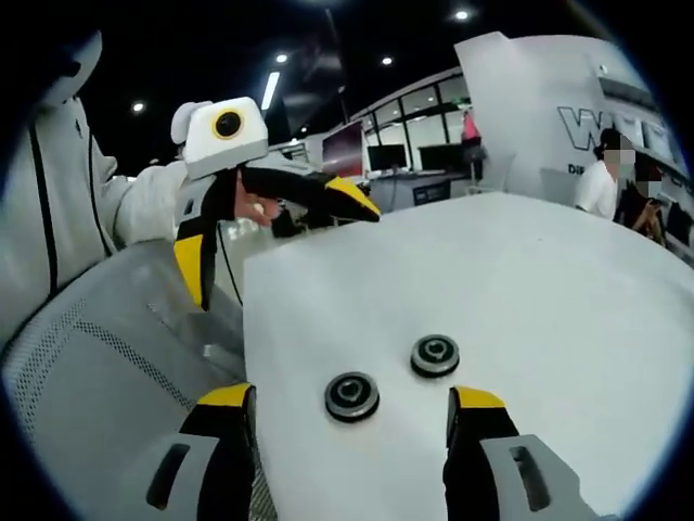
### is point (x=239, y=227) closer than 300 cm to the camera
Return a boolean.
False

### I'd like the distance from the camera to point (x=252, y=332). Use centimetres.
28.2

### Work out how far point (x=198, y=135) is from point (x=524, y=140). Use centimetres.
239.1

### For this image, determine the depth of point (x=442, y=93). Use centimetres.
245.6

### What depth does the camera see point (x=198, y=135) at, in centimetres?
12.6

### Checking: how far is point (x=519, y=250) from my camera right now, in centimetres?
34.6

